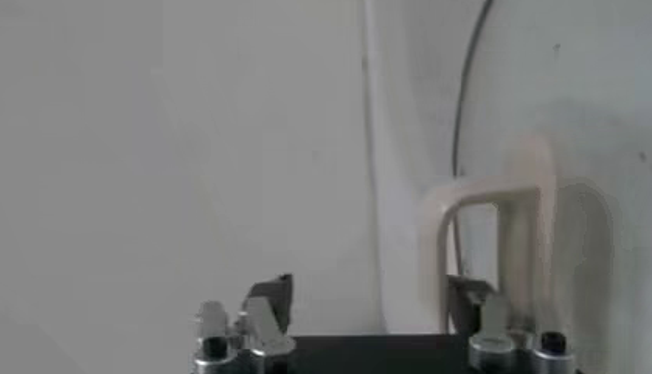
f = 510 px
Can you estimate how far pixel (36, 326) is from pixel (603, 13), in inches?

It's about 26.1 inches.

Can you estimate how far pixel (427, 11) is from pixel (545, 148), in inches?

It's about 6.8 inches.

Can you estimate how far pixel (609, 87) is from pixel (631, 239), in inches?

It's about 2.2 inches.

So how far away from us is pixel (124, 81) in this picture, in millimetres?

576 millimetres.

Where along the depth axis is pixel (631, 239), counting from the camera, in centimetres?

Somewhere near 18.0 centimetres.

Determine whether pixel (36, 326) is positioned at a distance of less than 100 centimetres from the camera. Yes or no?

Yes.

